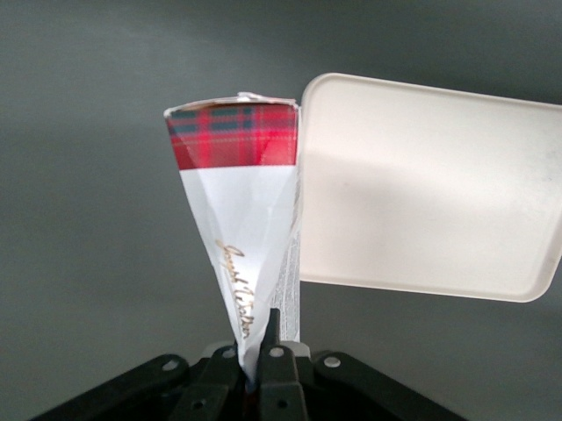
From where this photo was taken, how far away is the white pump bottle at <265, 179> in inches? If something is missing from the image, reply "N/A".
N/A
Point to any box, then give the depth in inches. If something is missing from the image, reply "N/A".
<241, 227>, 5 inches
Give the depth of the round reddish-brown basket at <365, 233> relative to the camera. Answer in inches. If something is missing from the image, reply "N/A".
N/A
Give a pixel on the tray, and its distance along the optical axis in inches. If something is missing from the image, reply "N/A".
<421, 184>, 17 inches
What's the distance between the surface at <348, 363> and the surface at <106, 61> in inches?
Around 17 inches.
